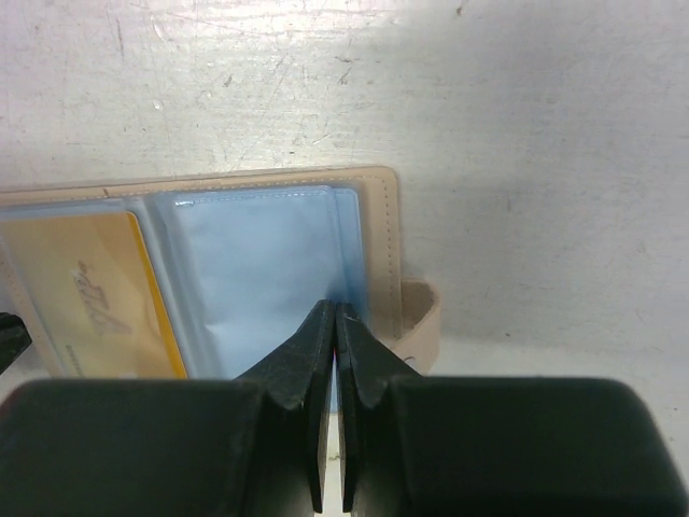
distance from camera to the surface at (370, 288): 5.9 in
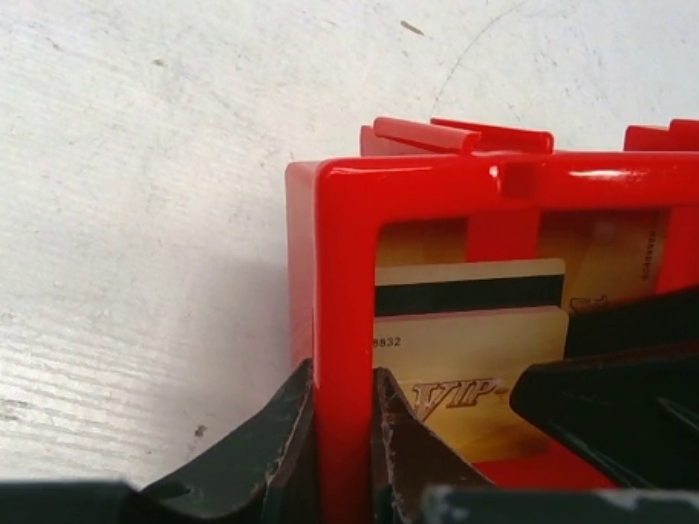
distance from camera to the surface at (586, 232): 7.4 in
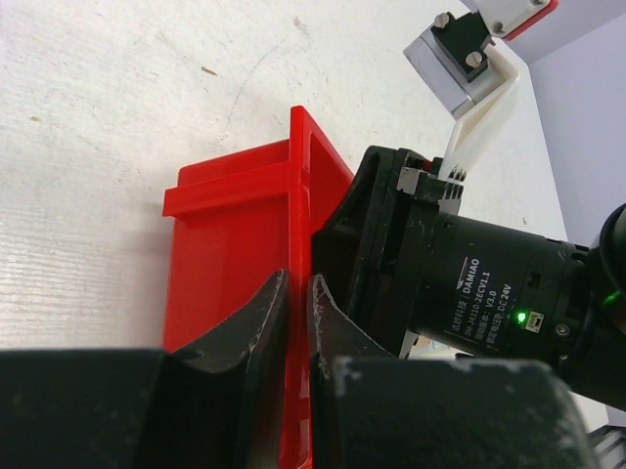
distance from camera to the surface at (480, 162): 21.6 in
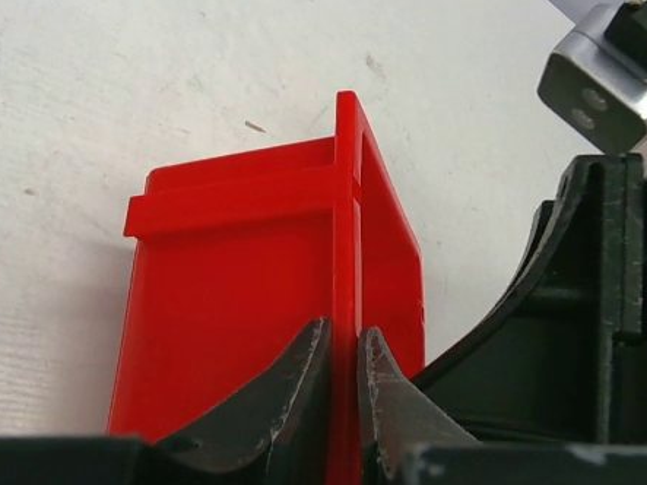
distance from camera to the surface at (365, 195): 8.5 in
